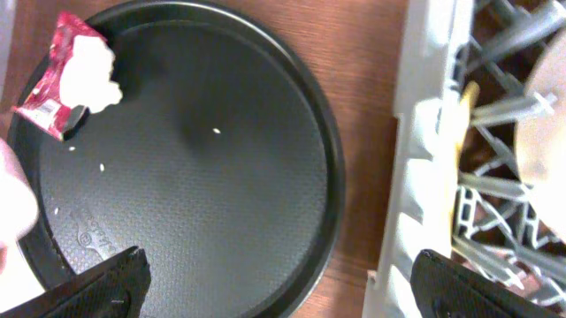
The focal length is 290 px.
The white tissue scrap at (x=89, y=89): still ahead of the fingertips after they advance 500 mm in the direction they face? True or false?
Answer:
false
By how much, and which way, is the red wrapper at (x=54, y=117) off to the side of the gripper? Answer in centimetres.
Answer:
24.0 cm left
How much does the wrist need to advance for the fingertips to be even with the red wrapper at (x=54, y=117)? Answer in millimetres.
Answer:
about 217 mm
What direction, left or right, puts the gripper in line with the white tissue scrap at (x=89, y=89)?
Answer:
left
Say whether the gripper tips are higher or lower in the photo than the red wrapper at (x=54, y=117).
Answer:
lower
